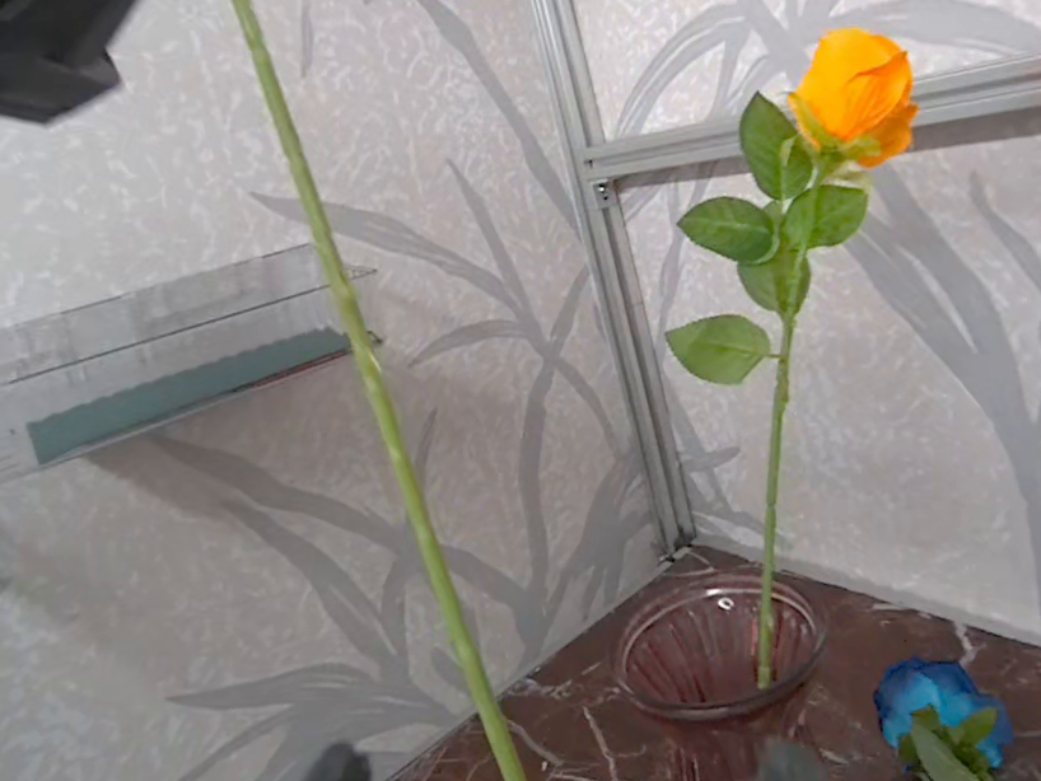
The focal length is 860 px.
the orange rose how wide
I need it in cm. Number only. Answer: 5.9
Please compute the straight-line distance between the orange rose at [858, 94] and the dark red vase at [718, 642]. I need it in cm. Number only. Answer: 26.6
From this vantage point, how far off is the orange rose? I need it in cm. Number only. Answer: 43.7
